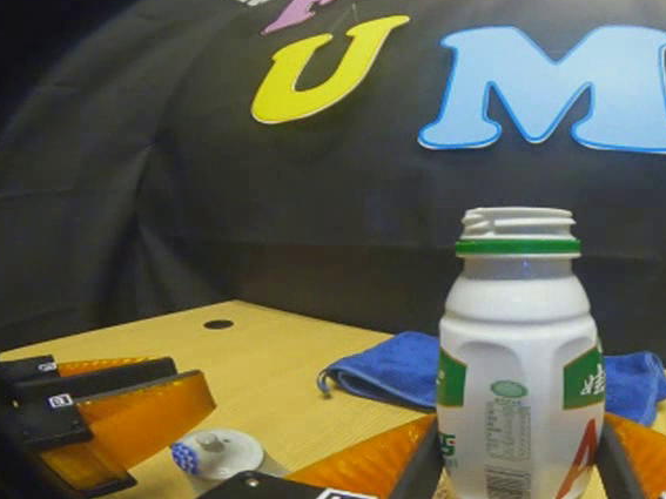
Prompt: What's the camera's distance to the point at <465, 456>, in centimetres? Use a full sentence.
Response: The point at <465, 456> appears at a camera distance of 10.2 centimetres.

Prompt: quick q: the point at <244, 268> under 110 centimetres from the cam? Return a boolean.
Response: True

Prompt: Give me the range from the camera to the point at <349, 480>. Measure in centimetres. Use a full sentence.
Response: Along the camera's viewing axis, the point at <349, 480> is 9.0 centimetres out.

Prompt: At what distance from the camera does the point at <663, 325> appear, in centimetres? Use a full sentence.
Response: The point at <663, 325> has a depth from the camera of 36.0 centimetres.

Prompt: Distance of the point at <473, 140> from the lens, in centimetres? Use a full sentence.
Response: Looking through the camera, the point at <473, 140> is about 51.5 centimetres away.

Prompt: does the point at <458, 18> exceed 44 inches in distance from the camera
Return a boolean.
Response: False

